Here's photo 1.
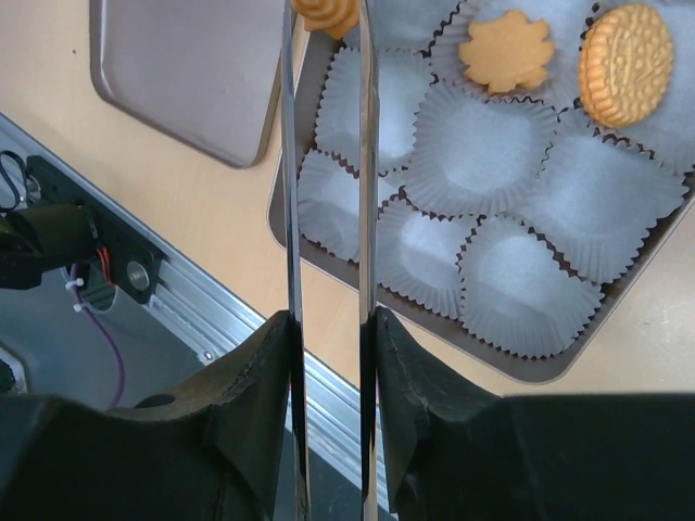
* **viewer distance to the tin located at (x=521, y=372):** 22 centimeters
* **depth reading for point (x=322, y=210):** 29 centimeters
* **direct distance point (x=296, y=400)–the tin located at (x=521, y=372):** 14 centimeters
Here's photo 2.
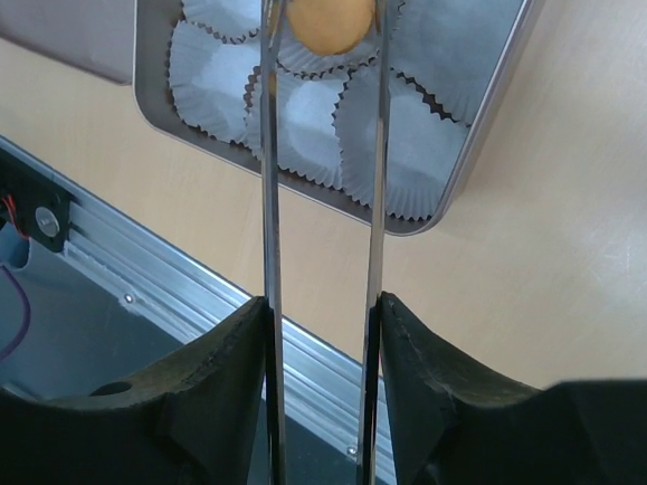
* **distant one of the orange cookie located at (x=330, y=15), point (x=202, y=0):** point (x=202, y=0)
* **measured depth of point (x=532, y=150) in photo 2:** 22 centimeters
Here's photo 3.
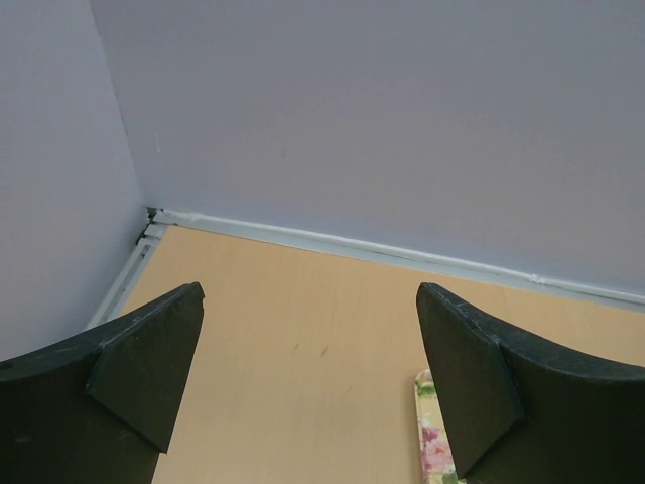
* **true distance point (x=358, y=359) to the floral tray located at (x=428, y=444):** 12 centimeters
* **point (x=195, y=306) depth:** 14 centimeters
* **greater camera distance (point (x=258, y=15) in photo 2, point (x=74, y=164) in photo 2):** point (x=74, y=164) in photo 2
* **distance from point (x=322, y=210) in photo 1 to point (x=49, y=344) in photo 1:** 52 centimeters
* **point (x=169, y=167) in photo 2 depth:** 34 centimeters
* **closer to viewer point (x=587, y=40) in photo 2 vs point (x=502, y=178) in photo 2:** point (x=587, y=40) in photo 2
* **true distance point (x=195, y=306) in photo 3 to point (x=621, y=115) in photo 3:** 49 centimeters
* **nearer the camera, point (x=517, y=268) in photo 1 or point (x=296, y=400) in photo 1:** point (x=296, y=400) in photo 1
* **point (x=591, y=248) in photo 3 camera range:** 56 centimeters
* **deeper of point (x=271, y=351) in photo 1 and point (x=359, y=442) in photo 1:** point (x=359, y=442) in photo 1
